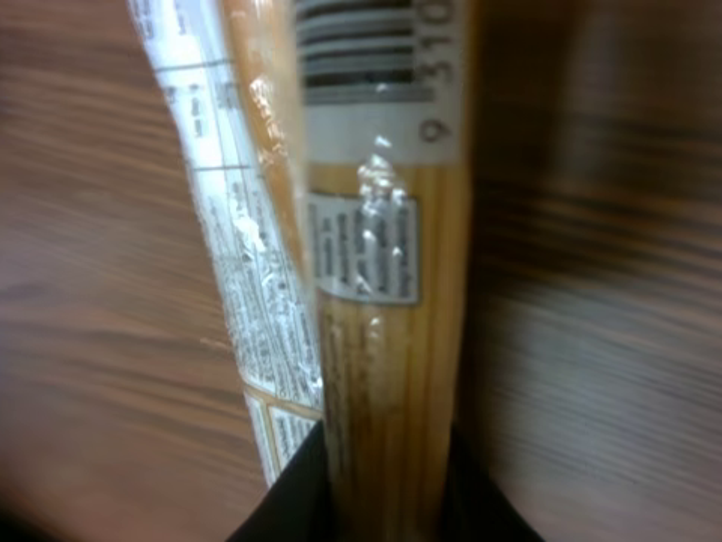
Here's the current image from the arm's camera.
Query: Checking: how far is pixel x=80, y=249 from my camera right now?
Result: 0.175 m
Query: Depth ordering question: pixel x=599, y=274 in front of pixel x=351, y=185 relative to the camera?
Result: no
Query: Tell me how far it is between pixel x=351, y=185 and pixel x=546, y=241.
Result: 0.058 m
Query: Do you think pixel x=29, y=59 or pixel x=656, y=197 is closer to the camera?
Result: pixel x=656, y=197
